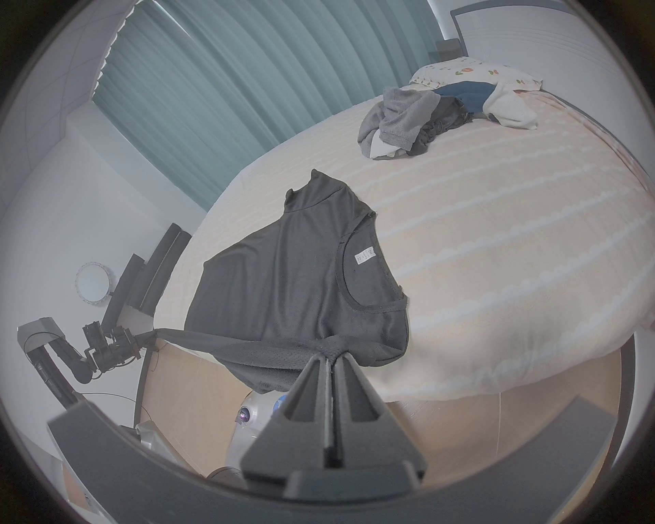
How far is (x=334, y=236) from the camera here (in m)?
0.326

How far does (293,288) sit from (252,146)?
1.791 metres

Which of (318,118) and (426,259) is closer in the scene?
(426,259)

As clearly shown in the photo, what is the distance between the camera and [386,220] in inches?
11.54

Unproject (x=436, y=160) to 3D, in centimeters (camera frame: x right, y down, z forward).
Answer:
(23.4, -21.9, 31.1)

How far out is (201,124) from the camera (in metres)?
1.207

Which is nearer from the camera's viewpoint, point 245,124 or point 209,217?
point 209,217

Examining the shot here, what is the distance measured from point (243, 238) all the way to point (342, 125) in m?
0.718

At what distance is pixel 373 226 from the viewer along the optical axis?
0.298 metres

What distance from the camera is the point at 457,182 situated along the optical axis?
0.842ft

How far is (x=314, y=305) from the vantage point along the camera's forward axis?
0.265 m

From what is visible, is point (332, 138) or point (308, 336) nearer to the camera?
point (308, 336)

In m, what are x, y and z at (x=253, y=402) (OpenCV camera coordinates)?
(-0.205, 0.388, 0.390)

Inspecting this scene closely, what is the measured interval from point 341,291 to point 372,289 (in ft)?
0.147

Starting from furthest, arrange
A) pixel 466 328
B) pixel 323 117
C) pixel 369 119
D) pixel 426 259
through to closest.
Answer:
pixel 323 117, pixel 369 119, pixel 426 259, pixel 466 328

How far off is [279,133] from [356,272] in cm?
168.5

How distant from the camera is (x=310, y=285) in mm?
290

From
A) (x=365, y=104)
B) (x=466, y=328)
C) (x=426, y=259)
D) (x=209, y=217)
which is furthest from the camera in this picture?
(x=209, y=217)

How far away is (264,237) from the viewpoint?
462mm

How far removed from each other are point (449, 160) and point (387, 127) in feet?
0.502

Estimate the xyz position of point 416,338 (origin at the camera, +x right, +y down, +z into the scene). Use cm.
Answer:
(10.1, 8.7, 18.0)

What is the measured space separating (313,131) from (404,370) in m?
1.252

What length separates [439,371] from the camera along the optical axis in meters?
0.152
